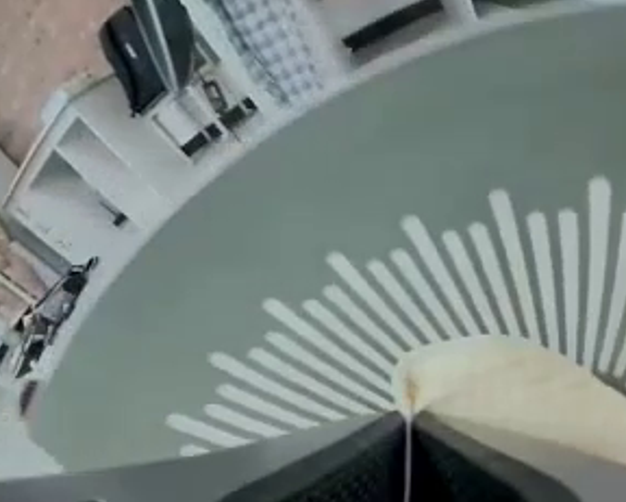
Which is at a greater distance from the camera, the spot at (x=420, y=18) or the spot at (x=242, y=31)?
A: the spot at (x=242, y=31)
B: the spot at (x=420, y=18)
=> B
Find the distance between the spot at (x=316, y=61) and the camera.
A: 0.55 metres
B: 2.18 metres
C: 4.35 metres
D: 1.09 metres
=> D
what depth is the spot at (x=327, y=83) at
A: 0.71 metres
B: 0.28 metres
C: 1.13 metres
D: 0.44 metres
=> C
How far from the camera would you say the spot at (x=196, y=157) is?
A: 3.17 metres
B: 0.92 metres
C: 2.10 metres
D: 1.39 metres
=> C
